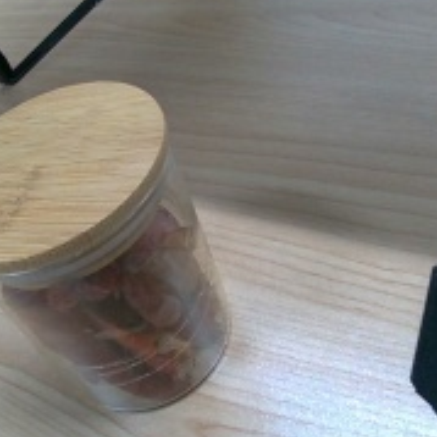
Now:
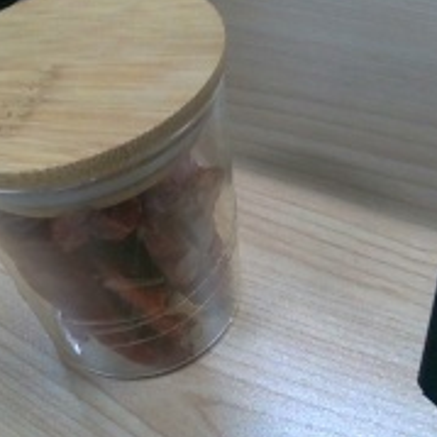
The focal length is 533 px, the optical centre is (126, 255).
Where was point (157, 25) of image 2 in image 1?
[114, 123]
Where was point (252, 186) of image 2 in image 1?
[237, 227]
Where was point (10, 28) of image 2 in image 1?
[2, 134]
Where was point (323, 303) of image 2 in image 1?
[303, 328]
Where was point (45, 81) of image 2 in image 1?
[28, 181]
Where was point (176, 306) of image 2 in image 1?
[165, 345]
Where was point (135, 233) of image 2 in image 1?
[113, 293]
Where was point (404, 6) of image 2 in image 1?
[367, 40]
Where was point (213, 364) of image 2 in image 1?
[210, 392]
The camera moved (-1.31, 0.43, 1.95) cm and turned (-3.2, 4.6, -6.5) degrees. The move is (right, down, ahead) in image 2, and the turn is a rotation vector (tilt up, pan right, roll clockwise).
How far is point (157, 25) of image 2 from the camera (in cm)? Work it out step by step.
In image 1: (114, 123)
Lens distortion: small
With the camera's turn undone = (114, 123) rotated by (3.2, -4.6, 6.5) degrees = (88, 87)
Shift in x = 88 - 157 = -69 px
Pixels from centre = 88 - 126 = -38 px
Depth = (focal length * move right - pixels from centre * move ahead) / shift = (533 * (-1.31) - (-38) * 1.95) / (-69) = (-698.23 - (-74.1)) / (-69) = -624.13 / (-69) = 9.0 cm
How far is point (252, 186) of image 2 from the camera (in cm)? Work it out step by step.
In image 1: (237, 227)
Lens distortion: small
With the camera's turn undone = (237, 227) rotated by (3.2, -4.6, 6.5) degrees = (198, 208)
Shift in x = 198 - 252 = -54 px
Pixels from centre = 198 - 126 = 72 px
Depth = (focal length * move right - pixels from centre * move ahead) / shift = (533 * (-1.31) - 72 * 1.95) / (-54) = (-698.23 - 140.4) / (-54) = -838.63 / (-54) = 15.5 cm
